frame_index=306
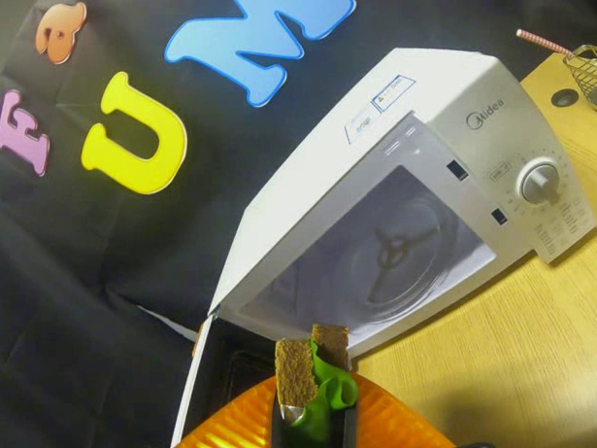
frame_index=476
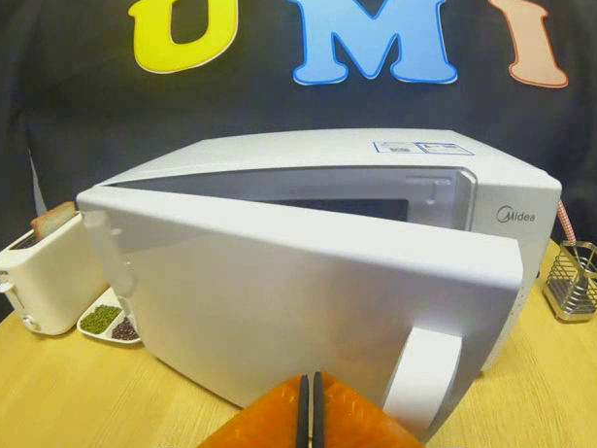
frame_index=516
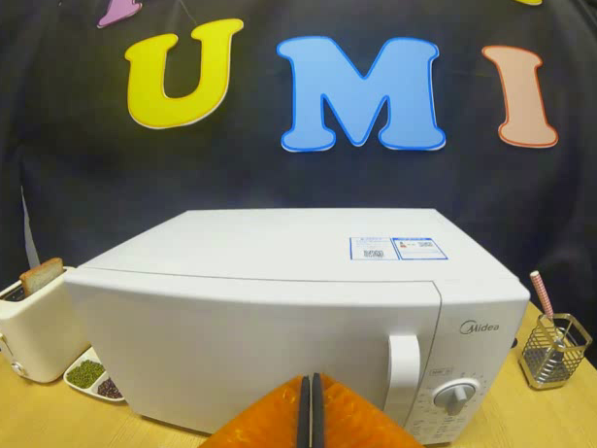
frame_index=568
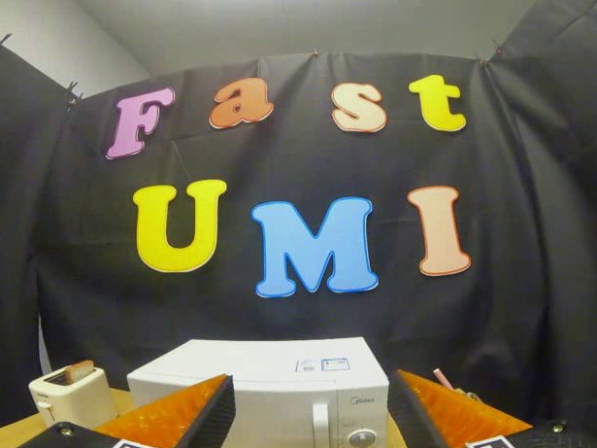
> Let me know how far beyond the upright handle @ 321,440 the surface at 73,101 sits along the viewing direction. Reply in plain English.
My estimate is 81.6 centimetres.
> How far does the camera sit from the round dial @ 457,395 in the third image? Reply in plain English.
About 20.0 centimetres from the camera.
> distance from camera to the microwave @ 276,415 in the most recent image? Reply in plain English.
The microwave @ 276,415 in the most recent image sits about 35.4 centimetres away.
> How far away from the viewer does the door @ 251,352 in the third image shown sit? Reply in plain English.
Around 21.7 centimetres.
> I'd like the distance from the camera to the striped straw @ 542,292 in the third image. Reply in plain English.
I'd say 34.8 centimetres.
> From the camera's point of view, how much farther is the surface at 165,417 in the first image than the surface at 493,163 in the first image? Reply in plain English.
The gap is 56.1 centimetres.
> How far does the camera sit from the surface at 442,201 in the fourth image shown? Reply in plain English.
The depth is 86.0 centimetres.
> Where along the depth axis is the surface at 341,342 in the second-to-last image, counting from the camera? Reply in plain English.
Maybe 20.5 centimetres.
